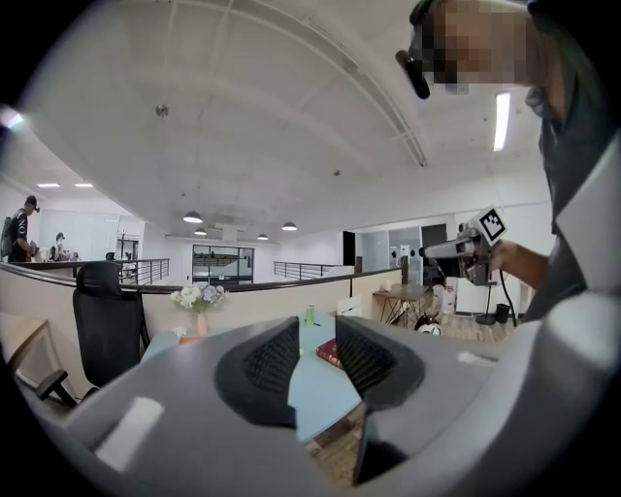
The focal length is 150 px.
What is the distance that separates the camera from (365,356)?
6.4 centimetres

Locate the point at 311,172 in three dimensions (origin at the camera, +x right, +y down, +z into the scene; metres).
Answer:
(-0.043, -1.990, 3.716)

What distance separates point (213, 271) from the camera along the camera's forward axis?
5.918 meters

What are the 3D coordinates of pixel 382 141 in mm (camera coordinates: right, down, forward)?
(1449, -2186, 2505)

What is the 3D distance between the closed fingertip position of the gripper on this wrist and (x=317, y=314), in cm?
117.8

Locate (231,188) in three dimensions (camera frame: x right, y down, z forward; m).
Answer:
(-2.545, -1.760, 4.013)

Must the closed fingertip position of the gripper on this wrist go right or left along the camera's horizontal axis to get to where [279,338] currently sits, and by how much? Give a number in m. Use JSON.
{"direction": "left", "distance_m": 0.028}

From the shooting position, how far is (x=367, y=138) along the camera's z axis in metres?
2.500

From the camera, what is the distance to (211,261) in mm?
5874

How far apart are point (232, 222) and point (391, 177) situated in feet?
20.468

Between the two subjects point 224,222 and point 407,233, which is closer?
point 407,233

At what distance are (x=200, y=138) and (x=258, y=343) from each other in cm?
371.7

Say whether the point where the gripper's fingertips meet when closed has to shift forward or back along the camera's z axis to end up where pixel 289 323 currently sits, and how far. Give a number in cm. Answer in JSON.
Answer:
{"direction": "back", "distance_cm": 2.0}

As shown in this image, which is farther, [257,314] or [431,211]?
[431,211]

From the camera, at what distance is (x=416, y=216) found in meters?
2.991

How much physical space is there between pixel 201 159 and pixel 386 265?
660.9 cm

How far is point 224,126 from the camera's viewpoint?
2.010 meters

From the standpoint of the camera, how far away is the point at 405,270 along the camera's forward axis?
9.969 feet

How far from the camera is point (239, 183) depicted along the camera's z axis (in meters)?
3.886

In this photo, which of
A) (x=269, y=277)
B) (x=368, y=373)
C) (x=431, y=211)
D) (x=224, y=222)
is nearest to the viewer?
(x=368, y=373)

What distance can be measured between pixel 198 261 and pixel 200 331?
6.715 m

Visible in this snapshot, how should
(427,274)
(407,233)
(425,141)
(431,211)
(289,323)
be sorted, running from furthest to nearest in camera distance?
(407,233), (427,274), (431,211), (425,141), (289,323)

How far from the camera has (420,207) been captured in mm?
2926

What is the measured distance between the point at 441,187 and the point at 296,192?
13.346ft

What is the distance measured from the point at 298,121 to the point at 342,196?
270.3 centimetres

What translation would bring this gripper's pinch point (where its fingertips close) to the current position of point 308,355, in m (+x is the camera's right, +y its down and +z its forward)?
(-0.034, 0.474, 0.489)

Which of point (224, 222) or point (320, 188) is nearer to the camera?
point (320, 188)
